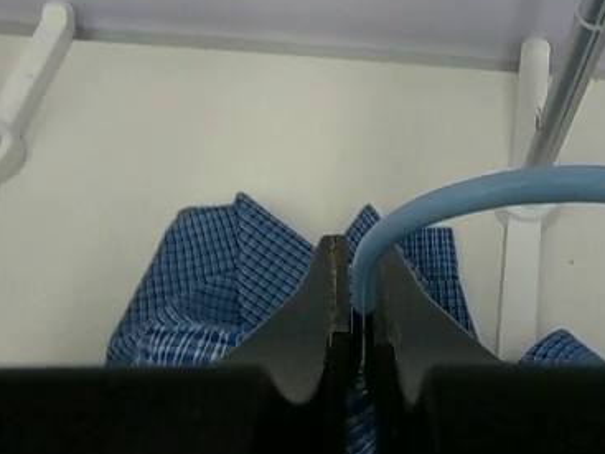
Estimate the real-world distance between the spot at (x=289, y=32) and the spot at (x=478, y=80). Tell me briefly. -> I get 21 centimeters.
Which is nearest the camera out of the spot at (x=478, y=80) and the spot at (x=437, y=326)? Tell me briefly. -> The spot at (x=437, y=326) is in front.
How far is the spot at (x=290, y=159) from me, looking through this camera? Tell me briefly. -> The spot at (x=290, y=159) sits about 63 centimeters away.
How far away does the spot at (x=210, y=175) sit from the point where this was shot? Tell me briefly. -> Roughly 63 centimeters.
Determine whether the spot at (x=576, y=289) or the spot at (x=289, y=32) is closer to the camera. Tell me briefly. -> The spot at (x=576, y=289) is the nearer one.
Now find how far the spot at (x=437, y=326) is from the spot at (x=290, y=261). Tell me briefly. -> My estimate is 44 centimeters.
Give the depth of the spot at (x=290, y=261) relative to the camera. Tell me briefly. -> 53 centimeters.
